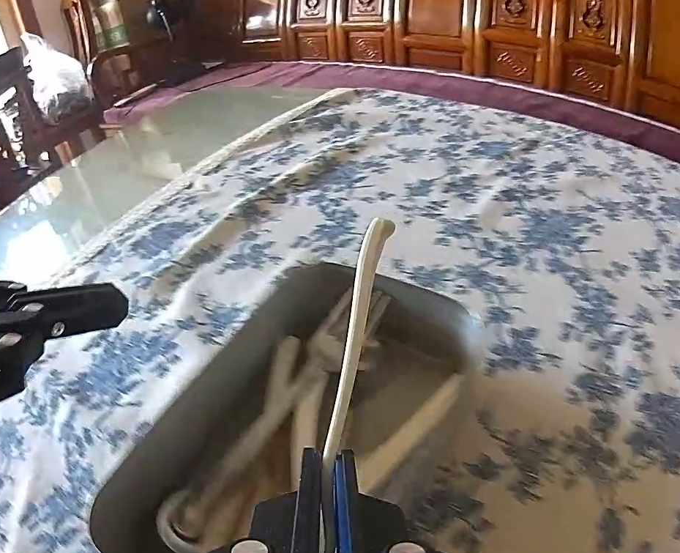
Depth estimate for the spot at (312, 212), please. about 43.6 cm
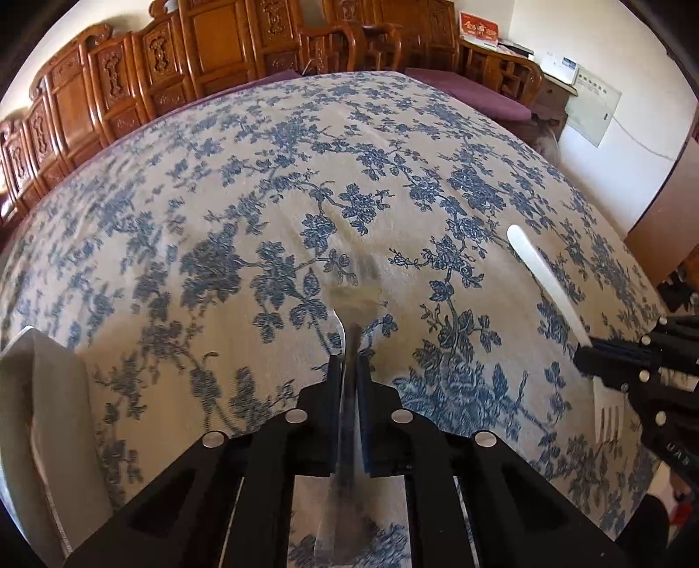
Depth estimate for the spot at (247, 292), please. about 15.6 cm
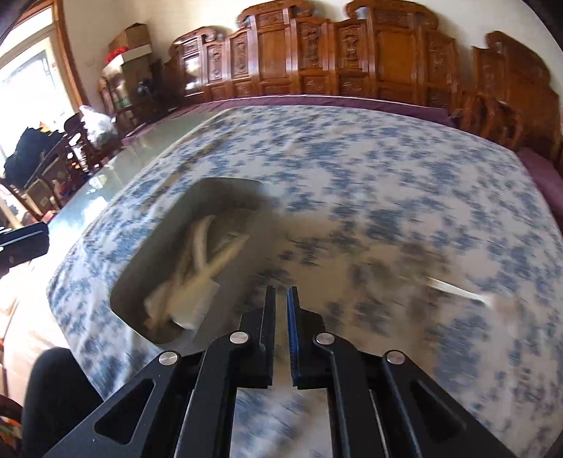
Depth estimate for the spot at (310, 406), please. about 14.2 cm
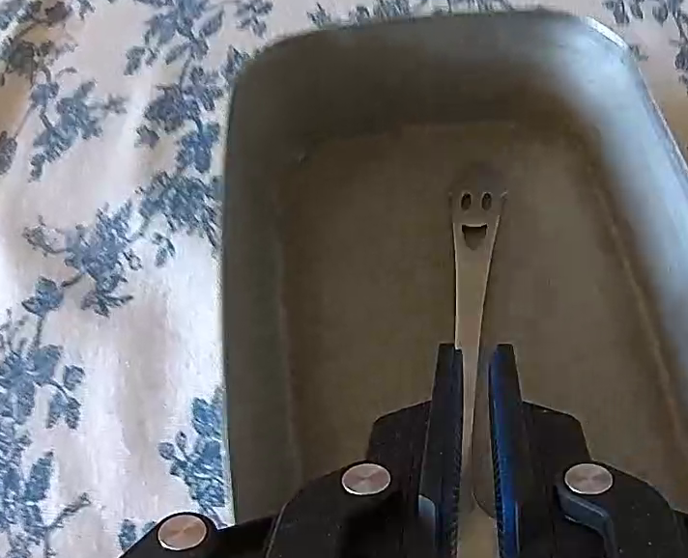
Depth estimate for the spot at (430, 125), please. about 21.2 cm
